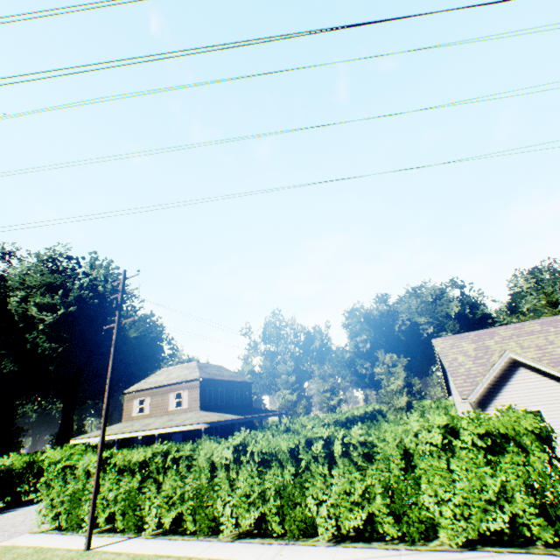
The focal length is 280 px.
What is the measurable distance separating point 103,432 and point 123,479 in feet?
8.27

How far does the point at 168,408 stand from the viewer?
92.3 ft

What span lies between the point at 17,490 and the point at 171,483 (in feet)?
65.3

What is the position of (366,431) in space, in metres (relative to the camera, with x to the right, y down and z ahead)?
(2.94, 5.18, 9.55)

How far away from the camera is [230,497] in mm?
10430

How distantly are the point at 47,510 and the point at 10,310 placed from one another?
4692 cm

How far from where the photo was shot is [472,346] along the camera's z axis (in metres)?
20.4

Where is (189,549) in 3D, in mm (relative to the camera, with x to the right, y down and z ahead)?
(-3113, 9249, 9625)

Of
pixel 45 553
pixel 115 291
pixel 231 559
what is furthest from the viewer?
pixel 115 291

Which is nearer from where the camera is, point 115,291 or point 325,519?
point 325,519

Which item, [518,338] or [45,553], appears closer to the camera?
[45,553]

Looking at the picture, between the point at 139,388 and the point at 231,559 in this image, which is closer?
the point at 231,559

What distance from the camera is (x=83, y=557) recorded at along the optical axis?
1000 centimetres

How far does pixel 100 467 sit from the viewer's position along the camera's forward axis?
11766mm

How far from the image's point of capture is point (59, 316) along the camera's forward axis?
4266 cm

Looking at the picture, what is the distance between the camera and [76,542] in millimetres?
11641

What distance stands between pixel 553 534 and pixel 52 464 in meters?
21.2

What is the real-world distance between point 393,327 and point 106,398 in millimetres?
53963

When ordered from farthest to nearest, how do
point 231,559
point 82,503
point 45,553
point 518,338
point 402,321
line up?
point 402,321, point 518,338, point 82,503, point 45,553, point 231,559

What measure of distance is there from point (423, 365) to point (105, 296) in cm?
7119

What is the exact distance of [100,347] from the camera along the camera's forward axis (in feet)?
174

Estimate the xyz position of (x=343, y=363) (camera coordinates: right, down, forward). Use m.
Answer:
(12.48, 16.43, 55.06)

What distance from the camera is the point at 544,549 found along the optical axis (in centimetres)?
700
